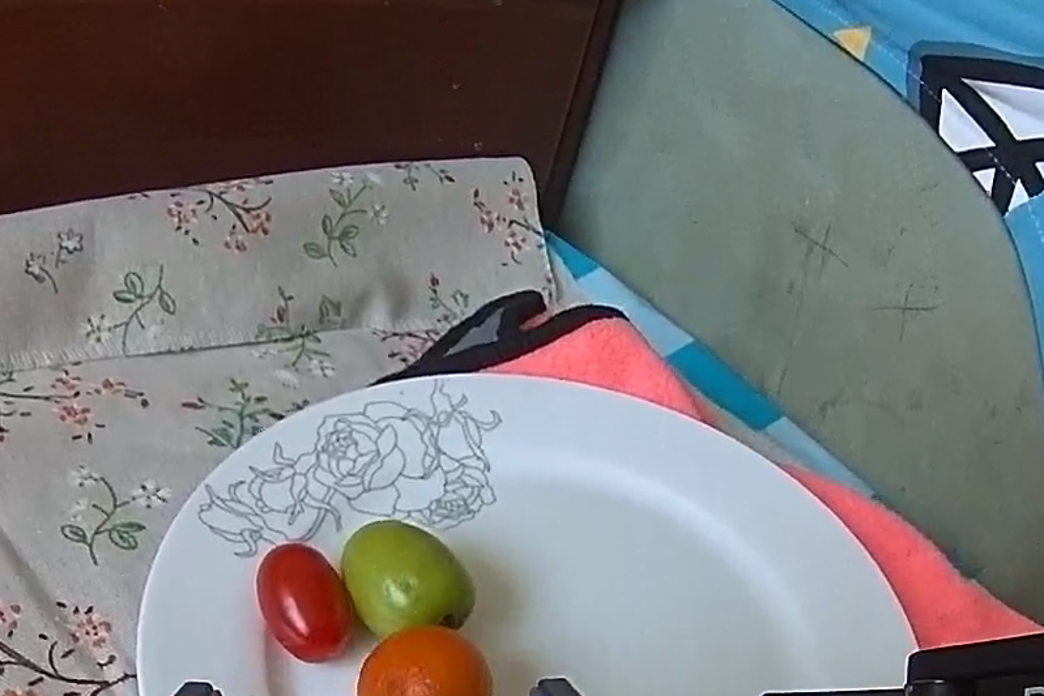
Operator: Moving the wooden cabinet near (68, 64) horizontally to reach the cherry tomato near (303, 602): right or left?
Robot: Right
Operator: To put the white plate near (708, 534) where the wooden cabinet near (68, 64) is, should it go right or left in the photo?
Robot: Left
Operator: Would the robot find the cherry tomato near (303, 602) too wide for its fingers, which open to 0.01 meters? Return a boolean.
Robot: True
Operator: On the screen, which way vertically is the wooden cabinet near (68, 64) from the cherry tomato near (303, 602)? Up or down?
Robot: Up
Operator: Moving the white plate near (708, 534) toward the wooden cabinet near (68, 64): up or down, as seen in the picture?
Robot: Up
